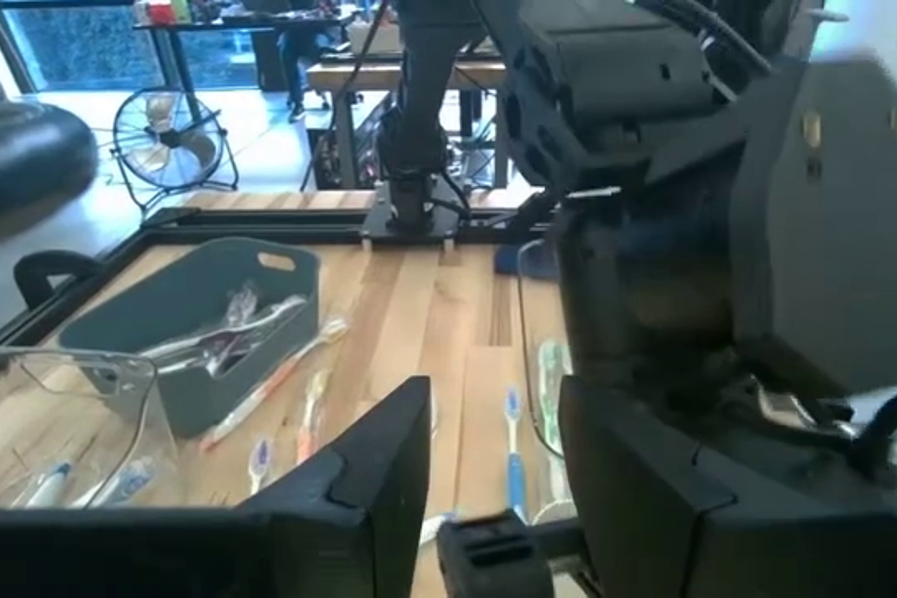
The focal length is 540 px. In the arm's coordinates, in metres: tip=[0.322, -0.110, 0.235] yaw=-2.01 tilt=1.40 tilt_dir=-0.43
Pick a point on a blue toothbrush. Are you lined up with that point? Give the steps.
Blue toothbrush: at (512, 407)
Where the gripper would land if lowered vertically: below the image
Gap right in the image ≈ 0.029 m
Gap up in the image ≈ 0.262 m
Image right, in the arm's axes = (cos(yaw), sin(yaw)) = (cos(-2.01), sin(-2.01)) = (-0.425, -0.905)
Image up, in the arm's axes = (-sin(yaw), cos(yaw)) = (0.905, -0.425)
Move = gap right × image right + gap up × image up = 0.029 × (-0.425, -0.905) + 0.262 × (0.905, -0.425) = (0.225, -0.138) m
Target = tip + move = (0.322, -0.110) + (0.225, -0.138) = (0.547, -0.248) m
Distance to move = √(0.225² + (-0.138)²) = 0.264 m
Lined up (within 0.02 m)? 0.264 ≥ 0.02, so no
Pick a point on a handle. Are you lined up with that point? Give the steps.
Handle: at (515, 470)
Where the gripper would land if lowered vertically: below the image
Gap right in the image ≈ 0.026 m
Gap up in the image ≈ 0.194 m
Image right, in the arm's axes = (cos(yaw), sin(yaw)) = (cos(-2.01), sin(-2.01)) = (-0.425, -0.905)
Image up, in the arm's axes = (-sin(yaw), cos(yaw)) = (0.905, -0.425)
Move = gap right × image right + gap up × image up = 0.026 × (-0.425, -0.905) + 0.194 × (0.905, -0.425) = (0.165, -0.106) m
Target = tip + move = (0.322, -0.110) + (0.165, -0.106) = (0.487, -0.216) m
Distance to move = √(0.165² + (-0.106)²) = 0.196 m
Lined up (within 0.02 m)? 0.196 ≥ 0.02, so no
